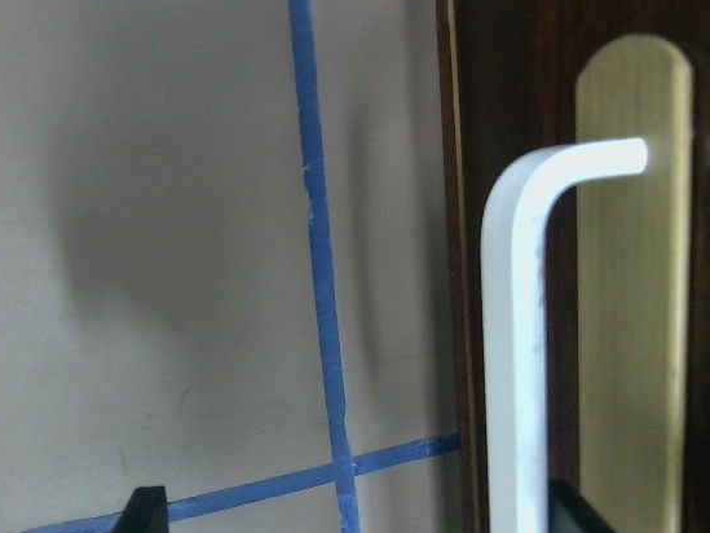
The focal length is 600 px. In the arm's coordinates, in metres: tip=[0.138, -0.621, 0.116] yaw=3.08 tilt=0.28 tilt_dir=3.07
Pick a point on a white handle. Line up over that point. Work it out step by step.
White handle: at (530, 185)
Where the gripper would land: (256, 378)
Gap right in the image: about 0.042 m
Gap up in the image: about 0.081 m
Image right, in the arm's axes = (cos(yaw), sin(yaw)) = (cos(3.08), sin(3.08)) = (-0.998, 0.062)
Image up, in the arm's axes = (-sin(yaw), cos(yaw)) = (-0.062, -0.998)
Move = gap right * image right + gap up * image up = 0.042 * (-0.998, 0.062) + 0.081 * (-0.062, -0.998) = (-0.047, -0.078) m
Goal = tip + move = (0.138, -0.621) + (-0.047, -0.078) = (0.091, -0.699) m
Length of the move = sqrt((-0.047)^2 + (-0.078)^2) = 0.091 m
Lined up to begin with (within 0.02 m)? 0.091 >= 0.02, so no
